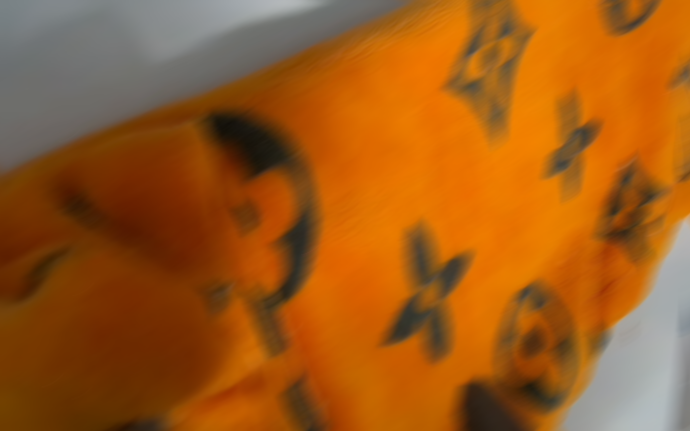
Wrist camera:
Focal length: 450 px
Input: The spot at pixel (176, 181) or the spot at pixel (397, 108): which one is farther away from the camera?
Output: spot at pixel (397, 108)
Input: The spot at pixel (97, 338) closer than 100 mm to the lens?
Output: Yes
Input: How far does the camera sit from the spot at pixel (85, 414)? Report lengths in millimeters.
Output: 74
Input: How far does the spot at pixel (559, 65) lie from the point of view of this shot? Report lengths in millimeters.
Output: 222
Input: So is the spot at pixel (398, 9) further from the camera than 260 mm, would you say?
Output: No
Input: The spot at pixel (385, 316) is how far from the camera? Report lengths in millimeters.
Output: 173
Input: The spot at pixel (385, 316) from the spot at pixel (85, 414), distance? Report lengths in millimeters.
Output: 114
